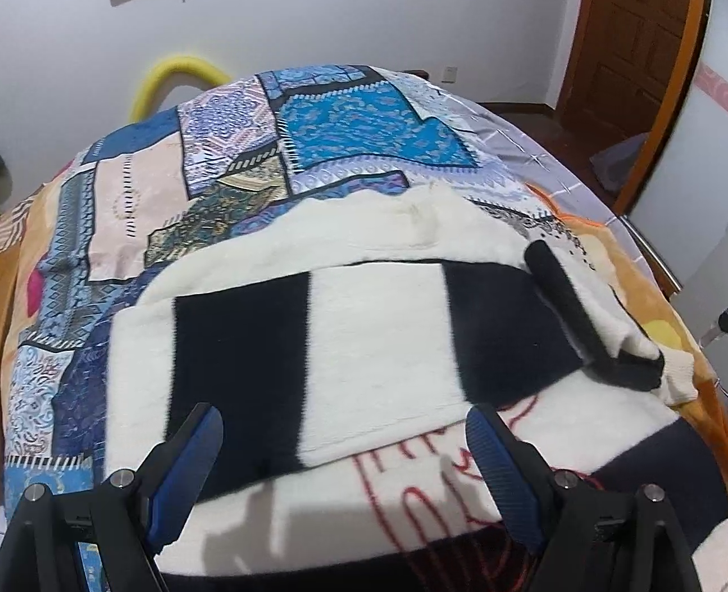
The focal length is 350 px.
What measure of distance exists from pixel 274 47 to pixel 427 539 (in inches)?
60.04

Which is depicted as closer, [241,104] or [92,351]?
[92,351]

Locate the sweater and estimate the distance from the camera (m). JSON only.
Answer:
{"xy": [372, 347], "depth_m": 0.214}

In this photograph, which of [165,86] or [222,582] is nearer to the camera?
[222,582]

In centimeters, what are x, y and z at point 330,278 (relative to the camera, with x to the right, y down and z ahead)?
(-2.3, -1.3, 24.3)

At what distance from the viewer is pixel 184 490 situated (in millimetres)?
71

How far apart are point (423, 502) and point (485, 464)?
2.80 inches

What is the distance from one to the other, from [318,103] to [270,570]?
0.621 m

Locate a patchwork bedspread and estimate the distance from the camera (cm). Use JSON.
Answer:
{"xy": [332, 122], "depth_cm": 51.4}

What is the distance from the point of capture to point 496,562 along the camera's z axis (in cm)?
11.5

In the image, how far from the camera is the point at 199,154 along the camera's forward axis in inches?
18.38

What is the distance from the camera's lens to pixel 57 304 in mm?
322

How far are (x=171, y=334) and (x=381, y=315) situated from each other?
15.0cm

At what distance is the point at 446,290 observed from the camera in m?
0.250

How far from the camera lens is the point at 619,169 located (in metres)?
1.251

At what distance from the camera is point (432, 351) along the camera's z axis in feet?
0.713

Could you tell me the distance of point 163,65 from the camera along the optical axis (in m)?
0.933

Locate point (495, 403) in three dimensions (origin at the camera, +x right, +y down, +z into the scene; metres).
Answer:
(0.082, 0.065, 0.197)

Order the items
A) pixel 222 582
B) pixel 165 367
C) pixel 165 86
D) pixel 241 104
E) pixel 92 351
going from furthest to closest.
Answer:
pixel 165 86
pixel 241 104
pixel 92 351
pixel 165 367
pixel 222 582
